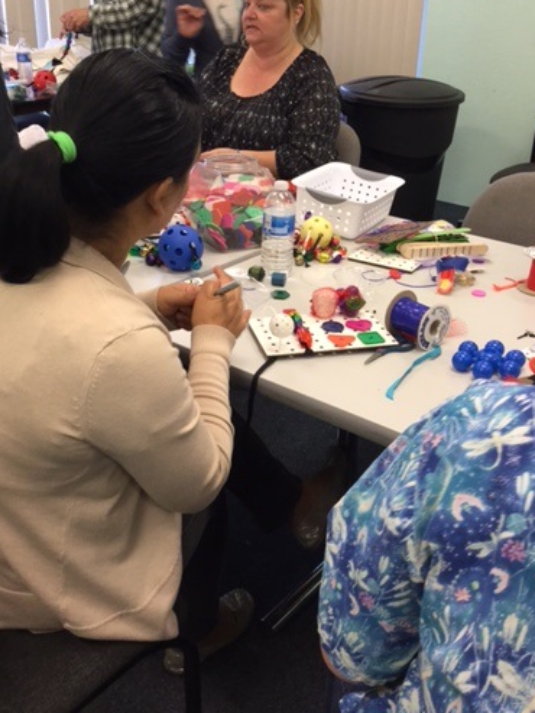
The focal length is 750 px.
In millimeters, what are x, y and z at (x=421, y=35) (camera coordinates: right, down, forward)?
(799, -1665, 3874)

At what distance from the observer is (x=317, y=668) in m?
1.65

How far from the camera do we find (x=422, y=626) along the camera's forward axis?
670 mm

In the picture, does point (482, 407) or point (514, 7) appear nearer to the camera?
point (482, 407)

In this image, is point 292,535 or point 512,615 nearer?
point 512,615

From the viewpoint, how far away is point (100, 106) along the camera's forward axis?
897 millimetres

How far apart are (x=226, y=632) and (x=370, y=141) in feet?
8.14

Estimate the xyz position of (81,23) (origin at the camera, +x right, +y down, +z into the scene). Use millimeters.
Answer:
(-826, -1479, 3286)

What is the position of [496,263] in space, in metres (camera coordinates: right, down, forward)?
(0.53, -0.21, 1.75)

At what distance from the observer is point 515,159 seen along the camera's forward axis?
3858mm

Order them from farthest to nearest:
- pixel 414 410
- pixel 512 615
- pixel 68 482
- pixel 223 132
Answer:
pixel 223 132
pixel 414 410
pixel 68 482
pixel 512 615

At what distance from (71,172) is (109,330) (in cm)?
21

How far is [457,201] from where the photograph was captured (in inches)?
163

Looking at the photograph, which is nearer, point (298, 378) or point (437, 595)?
point (437, 595)

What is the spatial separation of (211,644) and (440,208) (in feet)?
10.2

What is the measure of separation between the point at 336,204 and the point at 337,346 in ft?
2.06

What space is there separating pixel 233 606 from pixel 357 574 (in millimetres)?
1072

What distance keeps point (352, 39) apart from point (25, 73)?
1839 mm

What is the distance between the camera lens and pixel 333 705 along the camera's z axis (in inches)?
40.8

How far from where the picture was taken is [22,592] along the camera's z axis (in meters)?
1.00

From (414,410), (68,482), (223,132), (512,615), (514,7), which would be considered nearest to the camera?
(512,615)

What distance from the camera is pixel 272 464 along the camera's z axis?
165 centimetres

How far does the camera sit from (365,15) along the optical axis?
13.0 ft
